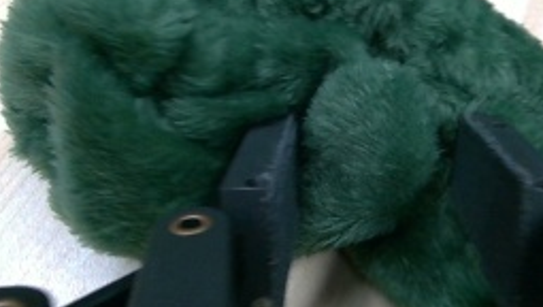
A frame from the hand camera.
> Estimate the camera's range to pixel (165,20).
Estimated at 8.2 centimetres.
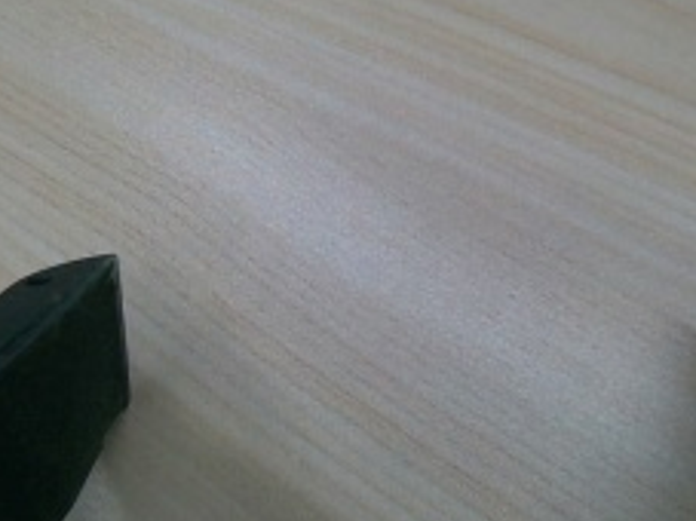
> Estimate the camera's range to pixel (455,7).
Estimated at 13.2 centimetres.
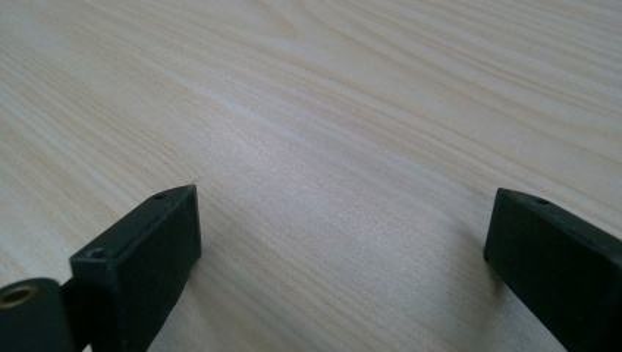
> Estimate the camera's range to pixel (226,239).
Estimated at 10.2 centimetres.
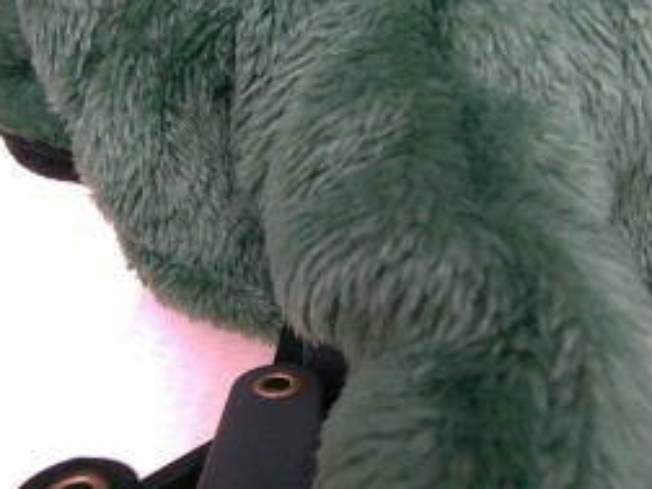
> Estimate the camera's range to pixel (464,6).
Estimated at 7.6 centimetres.
